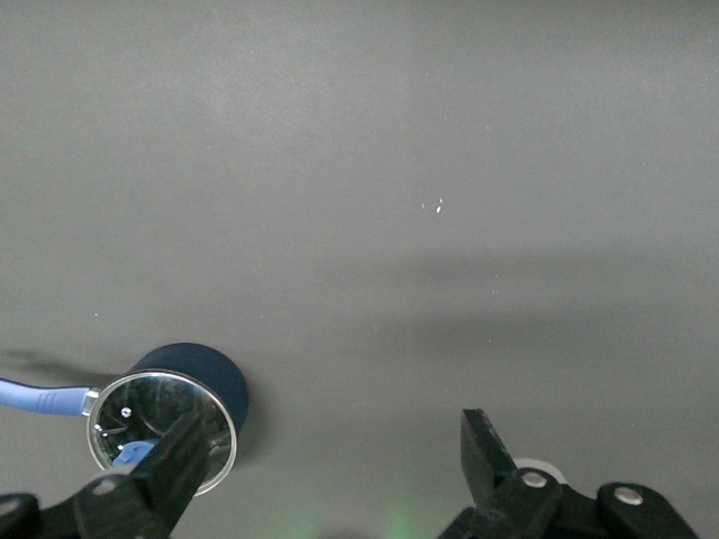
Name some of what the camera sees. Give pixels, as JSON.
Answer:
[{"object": "dark lidded pot", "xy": [179, 411]}]

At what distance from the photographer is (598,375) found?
0.573m

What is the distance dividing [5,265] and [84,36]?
0.953 feet

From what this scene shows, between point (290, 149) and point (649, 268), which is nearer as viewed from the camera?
point (290, 149)

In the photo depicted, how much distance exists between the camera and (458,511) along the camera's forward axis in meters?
0.632

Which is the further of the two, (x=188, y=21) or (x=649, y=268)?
(x=649, y=268)

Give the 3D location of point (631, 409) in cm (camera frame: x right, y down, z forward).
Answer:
(36.6, 18.4, 58.7)

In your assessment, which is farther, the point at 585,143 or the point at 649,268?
the point at 649,268

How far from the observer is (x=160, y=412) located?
51.7cm

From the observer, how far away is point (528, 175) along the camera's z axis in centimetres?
50.2

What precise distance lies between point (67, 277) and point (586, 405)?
69.3cm

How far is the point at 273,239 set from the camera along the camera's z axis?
1.712 feet

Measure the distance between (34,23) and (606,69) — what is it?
2.012 feet

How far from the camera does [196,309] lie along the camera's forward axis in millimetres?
546

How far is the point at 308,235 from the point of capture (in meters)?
0.521

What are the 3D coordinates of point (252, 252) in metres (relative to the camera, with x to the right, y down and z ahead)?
(-0.134, -0.027, 0.526)

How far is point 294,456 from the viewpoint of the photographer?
607 millimetres

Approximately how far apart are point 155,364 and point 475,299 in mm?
396
